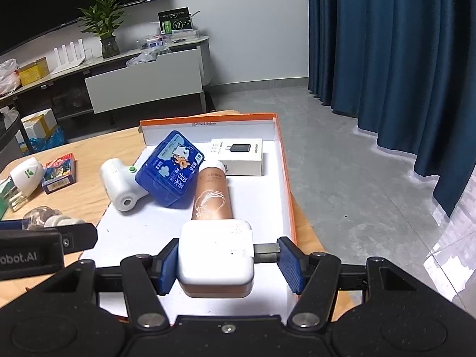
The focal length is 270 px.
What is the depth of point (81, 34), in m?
1.32
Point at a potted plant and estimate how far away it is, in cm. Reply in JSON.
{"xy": [101, 16], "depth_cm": 113.6}
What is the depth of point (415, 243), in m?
0.65
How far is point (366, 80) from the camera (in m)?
1.08
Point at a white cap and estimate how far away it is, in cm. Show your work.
Position in the image: (213, 162)
Edges: (200, 164), (224, 166)
Size in the image = √((224 - 200)² + (166 - 164)²) = 24 px
Real size ≈ 3.0 cm
Depth = focal length × real size / size in the image = 270 × 3.0 / 24 = 33.8 cm
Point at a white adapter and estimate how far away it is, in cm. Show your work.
Position in the image: (215, 250)
Edges: (178, 258), (253, 258)
Size in the image = 253 - 178 = 75 px
Real size ≈ 3.5 cm
Depth = focal length × real size / size in the image = 270 × 3.5 / 75 = 12.6 cm
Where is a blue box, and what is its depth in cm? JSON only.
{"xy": [168, 175], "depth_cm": 29.5}
